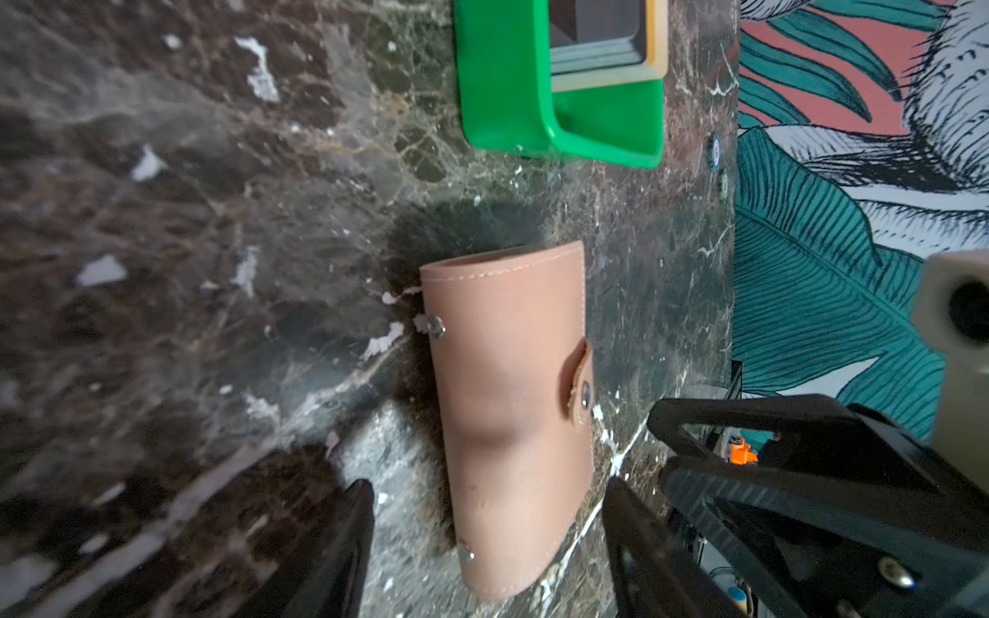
Lining up the fingers on the holder @ 514,417 means moving them 10 mm right and 9 mm up.
Along the gripper's pointing direction, the holder @ 514,417 lies ahead of the fingertips by 18 mm.
